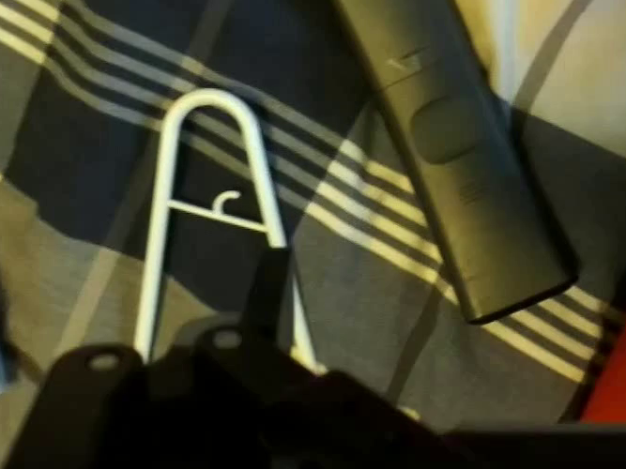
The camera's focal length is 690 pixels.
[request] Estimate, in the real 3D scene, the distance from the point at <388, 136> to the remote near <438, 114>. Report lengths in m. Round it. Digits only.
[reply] 0.03
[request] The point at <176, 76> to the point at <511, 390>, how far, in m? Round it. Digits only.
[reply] 0.21
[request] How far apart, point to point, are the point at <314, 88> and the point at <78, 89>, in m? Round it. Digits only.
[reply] 0.11
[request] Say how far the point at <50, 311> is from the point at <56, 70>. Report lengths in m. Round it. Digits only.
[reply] 0.12
